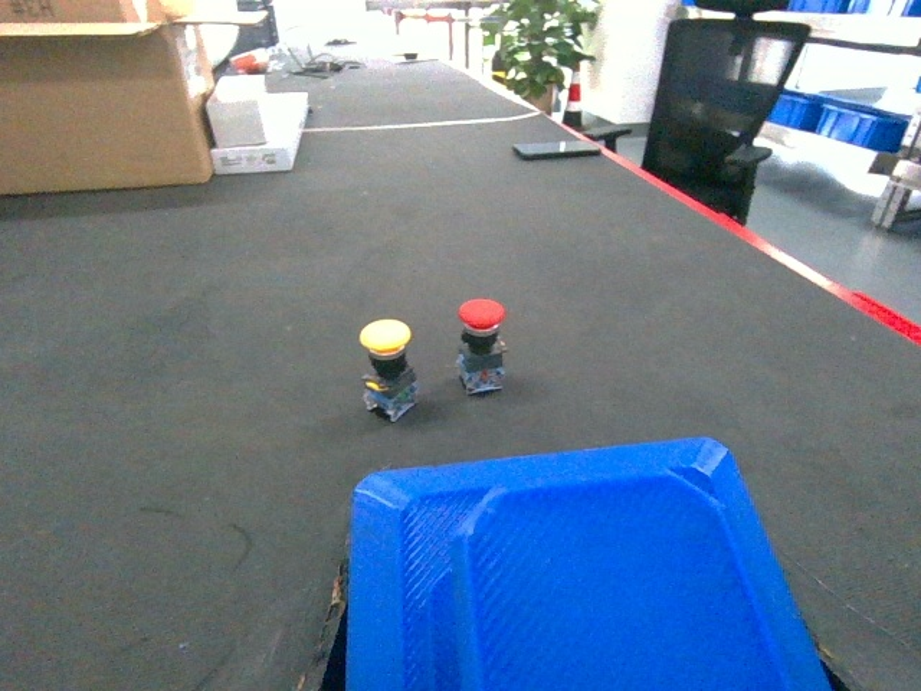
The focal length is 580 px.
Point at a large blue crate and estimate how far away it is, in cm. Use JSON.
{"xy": [615, 567], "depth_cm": 6.6}
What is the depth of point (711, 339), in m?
0.60
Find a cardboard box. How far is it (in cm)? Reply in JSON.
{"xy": [238, 104], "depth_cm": 100.6}
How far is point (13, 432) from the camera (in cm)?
47.8
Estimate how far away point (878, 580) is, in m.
0.36
